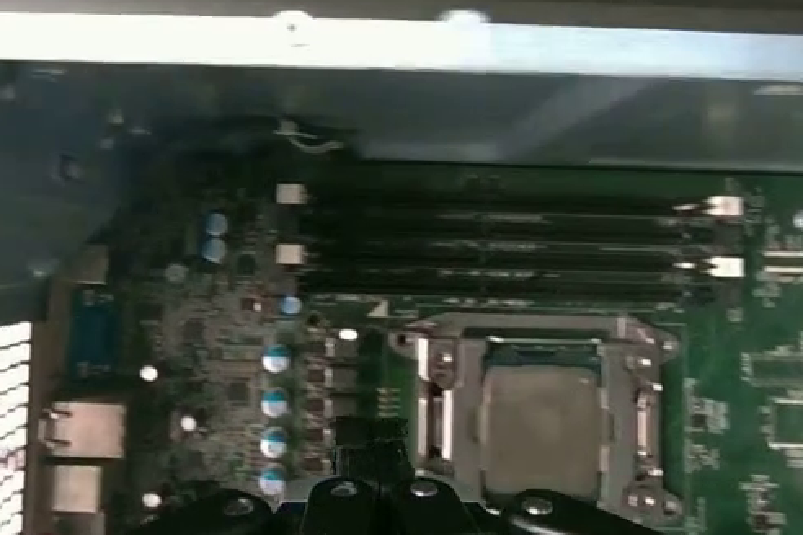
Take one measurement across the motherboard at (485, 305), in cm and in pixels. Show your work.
Actual size ≈ 11.3 cm
Endpoints: (474, 492), (495, 166)
Size in pixels = √((495 - 474)² + (492 - 166)²) = 327 px
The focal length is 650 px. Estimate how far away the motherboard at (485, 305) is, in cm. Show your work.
Depth = focal length × actual size / size in pixels = 650 × 11.3 / 327 = 22.5 cm
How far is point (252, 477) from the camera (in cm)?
22.6
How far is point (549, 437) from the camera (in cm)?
22.0
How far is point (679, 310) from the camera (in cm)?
23.1
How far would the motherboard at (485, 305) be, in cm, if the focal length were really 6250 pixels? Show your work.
Depth = focal length × actual size / size in pixels = 6250 × 11.3 / 327 = 216.0 cm
